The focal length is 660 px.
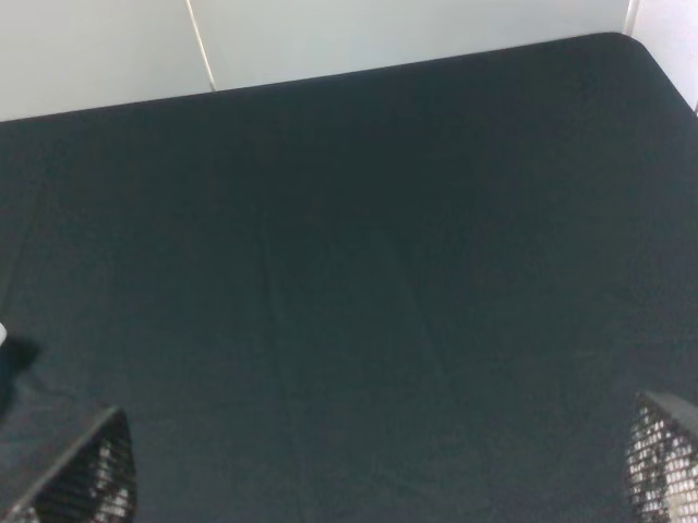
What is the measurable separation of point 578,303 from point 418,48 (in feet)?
1.06

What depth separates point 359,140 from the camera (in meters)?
0.58

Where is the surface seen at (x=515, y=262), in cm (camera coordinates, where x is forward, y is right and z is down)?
(47.1, 11.6, 0.0)

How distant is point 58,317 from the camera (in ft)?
1.54

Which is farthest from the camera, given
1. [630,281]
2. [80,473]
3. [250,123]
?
[250,123]

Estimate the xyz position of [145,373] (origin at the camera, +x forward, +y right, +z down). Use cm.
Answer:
(43.5, -13.4, 7.2)

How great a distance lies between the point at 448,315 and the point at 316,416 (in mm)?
112

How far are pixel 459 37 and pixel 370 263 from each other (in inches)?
11.25

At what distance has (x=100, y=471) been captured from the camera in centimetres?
9.0

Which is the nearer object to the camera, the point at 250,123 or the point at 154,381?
the point at 154,381

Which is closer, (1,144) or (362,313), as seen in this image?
(362,313)

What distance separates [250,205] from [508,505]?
298 mm

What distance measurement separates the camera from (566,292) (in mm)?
448

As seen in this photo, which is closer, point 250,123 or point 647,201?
point 647,201

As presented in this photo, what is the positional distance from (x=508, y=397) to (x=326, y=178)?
0.789ft

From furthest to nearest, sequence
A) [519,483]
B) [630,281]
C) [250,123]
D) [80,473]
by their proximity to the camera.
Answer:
1. [250,123]
2. [630,281]
3. [519,483]
4. [80,473]

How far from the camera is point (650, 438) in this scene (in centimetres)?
9.3

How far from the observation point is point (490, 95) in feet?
1.99

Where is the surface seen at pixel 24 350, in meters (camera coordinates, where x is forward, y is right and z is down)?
(0.454, -0.221, 0.060)

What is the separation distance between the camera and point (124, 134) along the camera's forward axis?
606mm

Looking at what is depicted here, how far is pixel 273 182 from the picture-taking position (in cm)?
54.9

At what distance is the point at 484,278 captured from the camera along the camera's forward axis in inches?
18.24

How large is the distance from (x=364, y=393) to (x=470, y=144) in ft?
0.83
